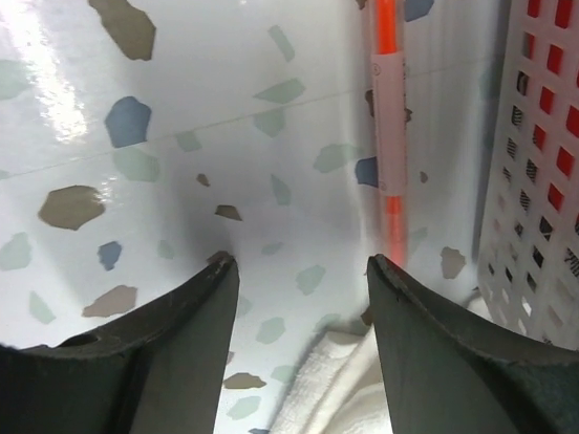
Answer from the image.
<question>Is the distance from the camera to the surface at <63, 331> greater than the distance to the surface at <73, 218>?</question>
<answer>Yes.</answer>
<question>Distance of the surface at <258, 43> from the lens? Report lengths in mm. A rough figure will do.</question>
<answer>Maybe 114 mm.</answer>
<question>What's the range from the camera to the surface at <221, 79>? Report lengths in mm. A rough figure will do.</question>
<answer>I'd estimate 117 mm.</answer>
